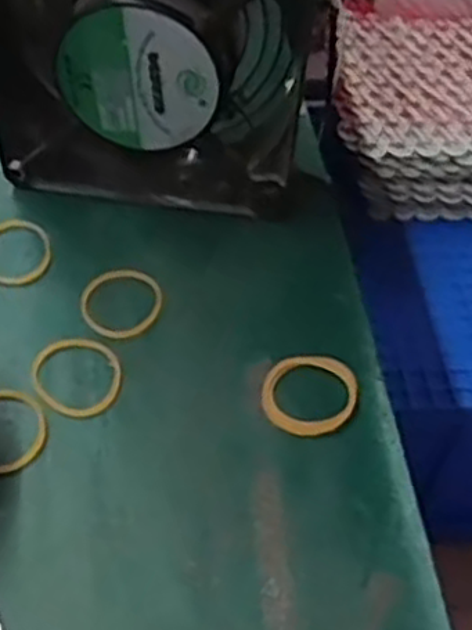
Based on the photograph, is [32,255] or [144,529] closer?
[144,529]

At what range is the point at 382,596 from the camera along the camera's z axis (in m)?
0.260

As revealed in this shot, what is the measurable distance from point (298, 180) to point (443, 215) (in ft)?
2.401

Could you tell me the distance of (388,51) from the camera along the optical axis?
41.23 inches

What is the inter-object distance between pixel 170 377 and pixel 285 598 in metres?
0.090

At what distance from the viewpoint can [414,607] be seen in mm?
257

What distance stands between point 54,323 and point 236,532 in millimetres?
108

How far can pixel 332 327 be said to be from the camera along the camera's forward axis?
1.065 ft

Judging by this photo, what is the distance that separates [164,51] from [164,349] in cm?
10.6

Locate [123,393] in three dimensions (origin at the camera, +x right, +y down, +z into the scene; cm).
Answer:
(-4.0, 2.8, 29.9)

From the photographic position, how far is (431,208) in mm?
1049

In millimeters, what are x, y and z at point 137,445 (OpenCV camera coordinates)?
(-33, 44, 286)

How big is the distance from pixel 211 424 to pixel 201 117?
0.116 m

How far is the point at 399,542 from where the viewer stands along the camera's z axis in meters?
0.270

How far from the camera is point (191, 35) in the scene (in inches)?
11.66

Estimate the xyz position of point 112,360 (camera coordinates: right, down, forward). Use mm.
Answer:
(-45, 17, 308)

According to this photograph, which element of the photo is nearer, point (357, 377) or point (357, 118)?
point (357, 377)

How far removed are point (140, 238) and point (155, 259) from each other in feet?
0.043

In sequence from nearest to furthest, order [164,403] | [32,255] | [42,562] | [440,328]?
[42,562], [164,403], [32,255], [440,328]

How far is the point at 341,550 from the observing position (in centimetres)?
26.9

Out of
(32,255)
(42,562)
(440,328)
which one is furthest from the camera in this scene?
(440,328)

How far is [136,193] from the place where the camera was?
1.192ft
